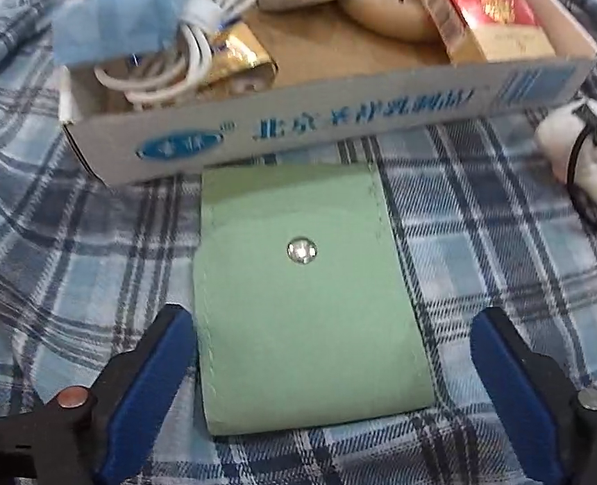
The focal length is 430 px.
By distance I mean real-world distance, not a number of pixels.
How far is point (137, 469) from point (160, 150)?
106 mm

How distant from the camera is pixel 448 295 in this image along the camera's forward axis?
146mm

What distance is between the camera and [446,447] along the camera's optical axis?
11.4 centimetres

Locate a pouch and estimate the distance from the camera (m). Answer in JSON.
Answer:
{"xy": [310, 289], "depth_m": 0.139}

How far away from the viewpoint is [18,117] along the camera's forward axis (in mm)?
172

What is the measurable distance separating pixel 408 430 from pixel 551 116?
14.4cm

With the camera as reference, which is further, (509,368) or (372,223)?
(372,223)

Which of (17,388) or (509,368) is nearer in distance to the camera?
(509,368)

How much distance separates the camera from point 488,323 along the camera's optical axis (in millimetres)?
101

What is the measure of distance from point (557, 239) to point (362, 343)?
0.10 meters

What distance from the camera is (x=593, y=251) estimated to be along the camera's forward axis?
0.16m

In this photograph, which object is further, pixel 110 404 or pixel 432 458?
pixel 432 458

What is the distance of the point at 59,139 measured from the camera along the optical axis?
0.17 metres

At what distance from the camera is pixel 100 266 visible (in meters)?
0.14

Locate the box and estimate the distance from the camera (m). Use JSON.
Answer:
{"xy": [331, 123], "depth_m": 0.156}

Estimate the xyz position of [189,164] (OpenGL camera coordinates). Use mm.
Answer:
(-41, 28, -155)

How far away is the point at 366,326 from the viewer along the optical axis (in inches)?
5.32

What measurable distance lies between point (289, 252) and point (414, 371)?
0.06 metres

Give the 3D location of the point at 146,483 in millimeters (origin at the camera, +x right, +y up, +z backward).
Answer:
(-43, -68, -100)
